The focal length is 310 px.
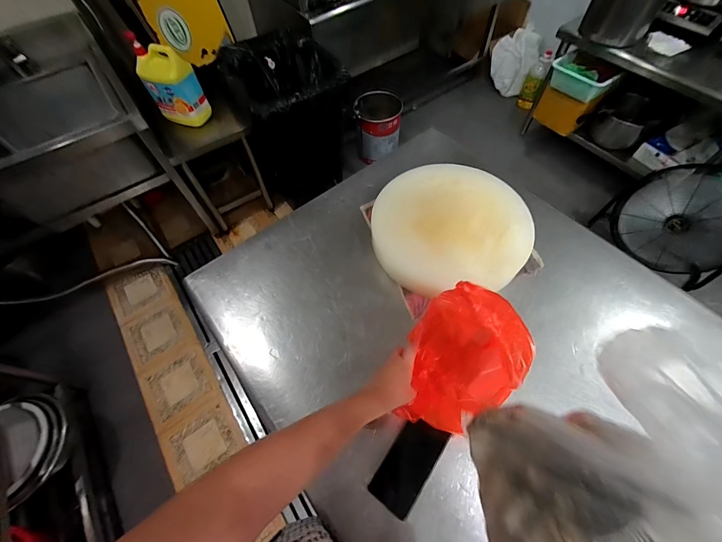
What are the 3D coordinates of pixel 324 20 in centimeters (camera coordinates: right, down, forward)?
(-18.2, -123.6, 153.1)

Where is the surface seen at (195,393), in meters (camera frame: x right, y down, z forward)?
(-0.729, 0.537, 1.366)

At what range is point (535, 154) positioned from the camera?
6.832 feet

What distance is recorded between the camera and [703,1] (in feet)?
4.978

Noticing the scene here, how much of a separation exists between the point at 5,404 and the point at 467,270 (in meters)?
1.589

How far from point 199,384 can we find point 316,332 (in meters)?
1.013

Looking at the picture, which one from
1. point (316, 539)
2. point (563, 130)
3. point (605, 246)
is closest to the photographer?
point (316, 539)

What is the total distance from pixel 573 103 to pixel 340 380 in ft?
6.559

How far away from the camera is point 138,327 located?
4.873 ft

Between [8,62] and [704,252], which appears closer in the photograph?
[8,62]

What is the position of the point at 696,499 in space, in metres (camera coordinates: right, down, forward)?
(0.155, 0.105, 0.143)

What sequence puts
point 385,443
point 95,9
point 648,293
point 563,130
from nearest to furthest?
point 385,443, point 648,293, point 95,9, point 563,130

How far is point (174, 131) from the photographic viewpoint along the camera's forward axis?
1479 mm

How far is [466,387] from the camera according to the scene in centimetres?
59.2

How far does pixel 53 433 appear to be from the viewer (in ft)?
3.468

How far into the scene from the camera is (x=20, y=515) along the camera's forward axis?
975mm

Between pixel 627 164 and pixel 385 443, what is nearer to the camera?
pixel 385 443

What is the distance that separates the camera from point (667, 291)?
27.49 inches

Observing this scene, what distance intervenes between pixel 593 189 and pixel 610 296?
1526 millimetres

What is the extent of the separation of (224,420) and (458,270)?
3.879 ft

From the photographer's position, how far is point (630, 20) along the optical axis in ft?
4.842

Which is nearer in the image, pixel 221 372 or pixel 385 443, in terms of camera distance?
pixel 385 443

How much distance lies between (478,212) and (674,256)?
1.559 meters
